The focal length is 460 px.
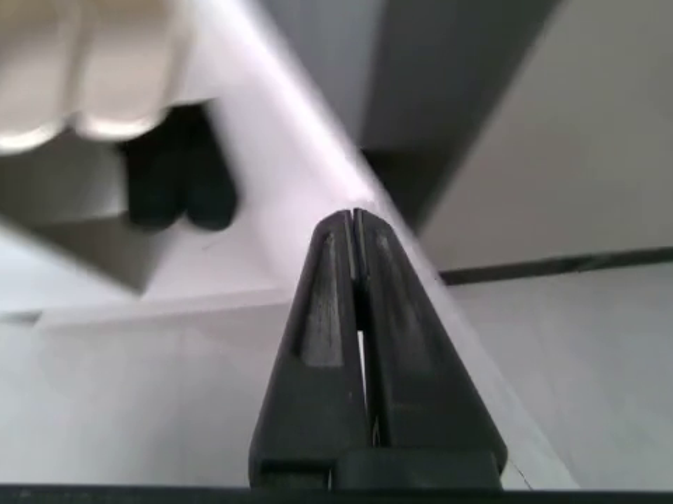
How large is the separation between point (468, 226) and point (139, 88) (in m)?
0.422

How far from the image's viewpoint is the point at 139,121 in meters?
0.383

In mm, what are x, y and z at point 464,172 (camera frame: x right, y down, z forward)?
(126, -79, 459)

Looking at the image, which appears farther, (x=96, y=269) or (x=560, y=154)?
(x=96, y=269)

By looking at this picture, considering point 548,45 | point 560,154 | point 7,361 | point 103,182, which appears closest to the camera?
point 548,45

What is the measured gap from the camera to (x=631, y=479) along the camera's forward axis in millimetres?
956

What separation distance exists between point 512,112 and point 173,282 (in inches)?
26.03

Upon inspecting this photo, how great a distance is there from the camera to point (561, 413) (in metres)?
0.978

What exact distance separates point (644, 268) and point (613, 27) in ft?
3.074

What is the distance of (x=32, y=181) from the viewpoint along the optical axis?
60.1 cm

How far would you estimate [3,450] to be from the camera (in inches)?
35.49

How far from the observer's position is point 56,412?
921 millimetres

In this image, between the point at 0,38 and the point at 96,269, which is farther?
the point at 96,269

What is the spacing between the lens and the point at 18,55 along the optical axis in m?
0.390

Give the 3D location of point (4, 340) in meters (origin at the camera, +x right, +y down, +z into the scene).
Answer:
(-0.701, 0.188, 0.942)

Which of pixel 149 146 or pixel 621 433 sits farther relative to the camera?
pixel 621 433

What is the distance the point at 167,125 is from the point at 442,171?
38.3 centimetres

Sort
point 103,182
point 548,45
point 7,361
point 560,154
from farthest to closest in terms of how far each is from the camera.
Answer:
point 7,361
point 103,182
point 560,154
point 548,45

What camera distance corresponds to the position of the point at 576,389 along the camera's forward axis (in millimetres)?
990

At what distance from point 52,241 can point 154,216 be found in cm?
12.9

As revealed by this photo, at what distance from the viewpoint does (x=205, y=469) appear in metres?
0.923

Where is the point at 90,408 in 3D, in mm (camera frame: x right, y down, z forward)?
(-508, 323, 927)

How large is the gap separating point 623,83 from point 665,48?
0.120ft
